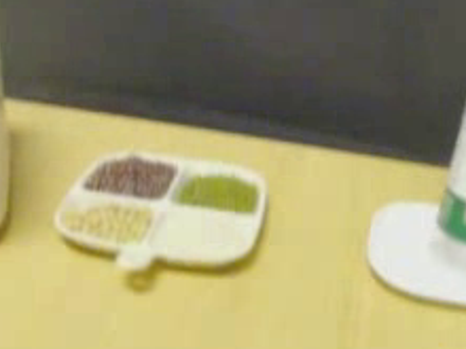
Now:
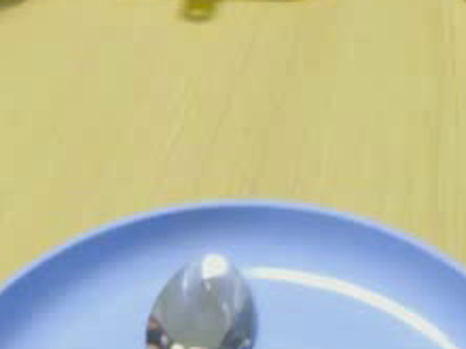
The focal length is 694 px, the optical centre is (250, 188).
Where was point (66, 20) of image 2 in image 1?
[26, 274]
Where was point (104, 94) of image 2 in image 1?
out of view
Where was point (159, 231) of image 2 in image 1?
out of view
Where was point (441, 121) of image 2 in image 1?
out of view
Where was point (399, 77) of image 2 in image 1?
out of view
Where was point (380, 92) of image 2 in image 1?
out of view
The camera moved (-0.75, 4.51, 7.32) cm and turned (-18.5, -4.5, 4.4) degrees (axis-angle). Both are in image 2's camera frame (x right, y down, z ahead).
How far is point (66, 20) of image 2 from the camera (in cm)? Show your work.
Match in image 1: (26, 274)
Lens distortion: too large to triangulate
Estimated depth ≈ 41.1 cm
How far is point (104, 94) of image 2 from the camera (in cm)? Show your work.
Match in image 1: out of view, so can't triangulate
Estimated depth ≈ 35.9 cm
